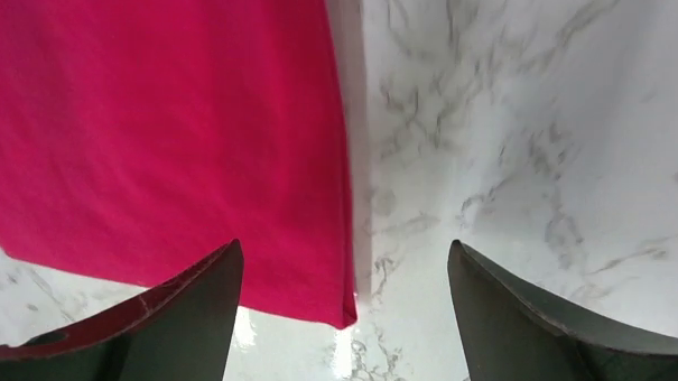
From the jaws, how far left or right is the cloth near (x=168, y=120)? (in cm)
Close to 6.7 cm to the left.
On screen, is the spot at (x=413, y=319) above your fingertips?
No.
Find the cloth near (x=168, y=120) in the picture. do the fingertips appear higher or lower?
In the picture, the fingertips appear lower than the cloth near (x=168, y=120).
